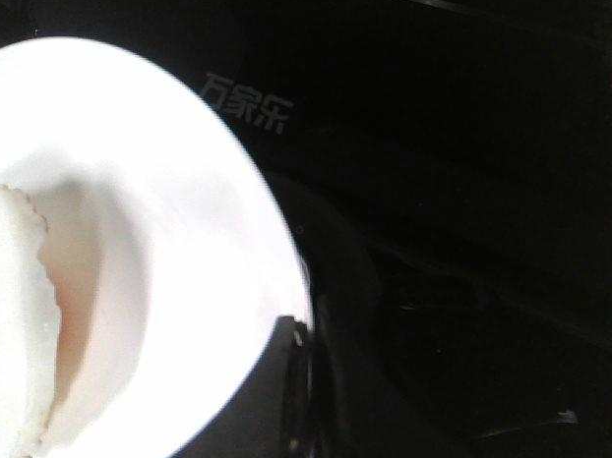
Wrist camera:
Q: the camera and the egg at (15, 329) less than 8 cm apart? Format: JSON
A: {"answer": false}
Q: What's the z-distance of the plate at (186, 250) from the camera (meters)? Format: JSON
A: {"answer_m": 0.146}
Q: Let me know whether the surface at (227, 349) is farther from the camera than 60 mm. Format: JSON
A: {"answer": true}
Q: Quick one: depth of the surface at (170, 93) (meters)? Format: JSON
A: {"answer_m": 0.128}
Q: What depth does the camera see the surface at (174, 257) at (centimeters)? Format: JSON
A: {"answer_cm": 14.7}
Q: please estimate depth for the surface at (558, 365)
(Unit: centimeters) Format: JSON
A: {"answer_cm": 16.8}
